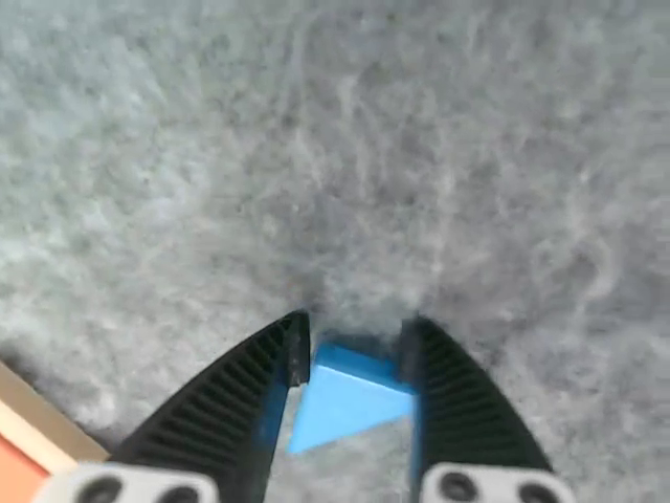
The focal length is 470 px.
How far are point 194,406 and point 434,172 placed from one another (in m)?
0.07

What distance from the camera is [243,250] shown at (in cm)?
11.2

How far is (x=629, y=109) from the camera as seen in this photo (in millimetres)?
95

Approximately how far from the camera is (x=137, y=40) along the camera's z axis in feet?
0.31

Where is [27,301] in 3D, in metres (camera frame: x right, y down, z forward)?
(-0.080, 0.012, 0.119)

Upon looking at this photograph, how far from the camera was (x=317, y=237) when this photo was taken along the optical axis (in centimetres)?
10.9

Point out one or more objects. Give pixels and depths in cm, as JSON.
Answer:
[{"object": "blue triangle", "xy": [345, 402], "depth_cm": 12.0}]

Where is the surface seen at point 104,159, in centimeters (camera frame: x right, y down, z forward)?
(-5.3, -2.0, 10.4)

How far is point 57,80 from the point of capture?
0.10 meters

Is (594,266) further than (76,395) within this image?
No

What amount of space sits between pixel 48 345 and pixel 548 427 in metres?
0.14

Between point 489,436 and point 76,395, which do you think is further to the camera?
point 76,395

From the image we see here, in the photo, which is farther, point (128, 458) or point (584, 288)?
point (584, 288)

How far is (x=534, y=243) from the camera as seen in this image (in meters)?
0.11

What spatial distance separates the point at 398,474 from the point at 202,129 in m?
0.11

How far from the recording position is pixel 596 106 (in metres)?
0.10

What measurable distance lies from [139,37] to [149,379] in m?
0.09

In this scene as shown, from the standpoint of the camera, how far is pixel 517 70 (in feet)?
0.31
